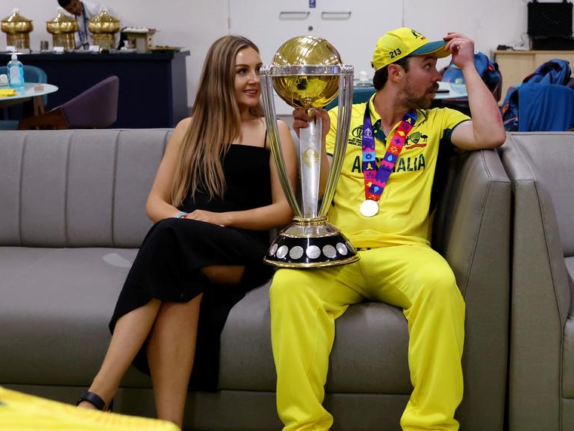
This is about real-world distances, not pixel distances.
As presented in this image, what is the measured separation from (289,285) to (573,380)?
0.77 m

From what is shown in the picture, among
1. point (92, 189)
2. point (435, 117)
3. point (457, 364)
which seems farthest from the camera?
point (92, 189)

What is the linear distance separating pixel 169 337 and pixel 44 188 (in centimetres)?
106

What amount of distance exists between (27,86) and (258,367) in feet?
12.4

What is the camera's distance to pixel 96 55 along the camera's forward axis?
7467mm

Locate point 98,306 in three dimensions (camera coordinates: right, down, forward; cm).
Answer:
(-51, 25, 230)

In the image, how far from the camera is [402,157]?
2.41 meters

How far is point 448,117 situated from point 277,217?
22.9 inches

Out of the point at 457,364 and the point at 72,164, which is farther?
the point at 72,164

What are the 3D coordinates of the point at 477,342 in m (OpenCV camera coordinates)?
(0.49, 0.33, 2.15)

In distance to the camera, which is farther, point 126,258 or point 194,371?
point 126,258

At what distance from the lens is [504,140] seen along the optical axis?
2.32 meters

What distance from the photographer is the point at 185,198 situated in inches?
101

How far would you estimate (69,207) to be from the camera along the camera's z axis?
2.93m

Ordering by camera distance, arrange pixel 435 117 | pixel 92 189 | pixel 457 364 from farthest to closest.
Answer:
pixel 92 189, pixel 435 117, pixel 457 364

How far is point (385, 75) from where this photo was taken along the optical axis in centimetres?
251

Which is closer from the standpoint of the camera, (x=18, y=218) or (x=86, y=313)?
(x=86, y=313)

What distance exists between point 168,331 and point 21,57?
594 cm

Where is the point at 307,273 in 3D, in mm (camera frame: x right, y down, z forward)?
(52, 149, 2148)

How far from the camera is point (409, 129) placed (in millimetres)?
2437

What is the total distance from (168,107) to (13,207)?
15.3ft

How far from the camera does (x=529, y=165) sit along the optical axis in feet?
7.30

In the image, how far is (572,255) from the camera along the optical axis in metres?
2.68
